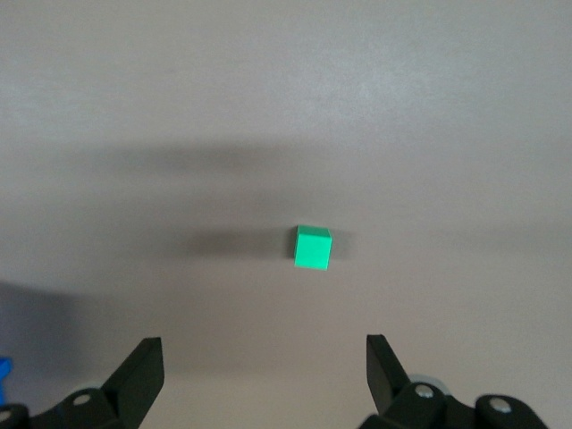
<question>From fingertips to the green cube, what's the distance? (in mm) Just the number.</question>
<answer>204</answer>
